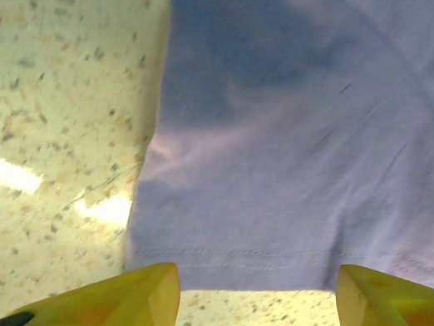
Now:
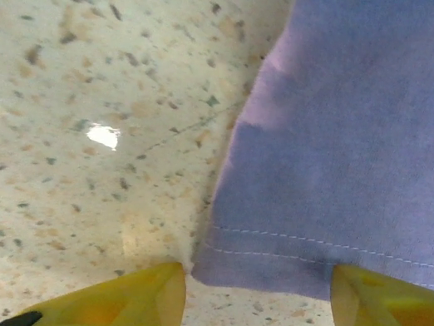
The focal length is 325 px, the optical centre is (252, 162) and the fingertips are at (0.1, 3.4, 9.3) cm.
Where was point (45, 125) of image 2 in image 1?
out of view
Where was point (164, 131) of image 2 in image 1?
[81, 190]
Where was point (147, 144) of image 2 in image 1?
[70, 199]
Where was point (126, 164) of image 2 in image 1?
[55, 214]
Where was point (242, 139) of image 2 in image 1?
[143, 191]
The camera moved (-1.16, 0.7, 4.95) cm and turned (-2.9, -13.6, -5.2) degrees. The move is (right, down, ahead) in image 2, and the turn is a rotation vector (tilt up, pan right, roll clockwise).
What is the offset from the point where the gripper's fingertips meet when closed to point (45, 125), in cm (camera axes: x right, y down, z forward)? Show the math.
Same point in image 1: out of view, so can't triangulate
Estimated depth ≈ 7.7 cm
Right of the camera = (x − centre x) × depth / focal length = (45 − 252) × 7.7 / 325 = -4.9 cm
Down from the camera = (y − centre y) × depth / focal length = (125 − 162) × 7.7 / 325 = -0.9 cm
From the fingertips = (right, down, depth) − fingertips = (-4.9, -0.9, 7.7) − (0.1, 3.4, 9.3) = (-5.0, -4.3, -1.6) cm
Between the fingers? no
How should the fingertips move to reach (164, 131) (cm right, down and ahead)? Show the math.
Same point in image 1: (81, 190)
Lens distortion: small
Corrected for the turn = (81, 190) rotated by (2.9, 13.6, 5.2) degrees = (169, 161)
Parallax in y = 161 − 131 = 30 px
Pixels from centre = 161 − 162 = -1 px
Depth = (focal length × move down − pixels from centre × move ahead) / parallax = (325 × 0.7 − (-1) × 4.95) / 30 = (227.5 − (-4.95)) / 30 = 232.45 / 30 = 7.7 cm
Right of the camera = (x − centre x) × depth / focal length = (164 − 252) × 7.7 / 325 = -2.1 cm
Down from the camera = (y − centre y) × depth / focal length = (131 − 162) × 7.7 / 325 = -0.7 cm
From the fingertips = (right, down, depth) − fingertips = (-2.1, -0.7, 7.7) − (0.1, 3.4, 9.3) = (-2.2, -4.1, -1.6) cm
Between the fingers? no
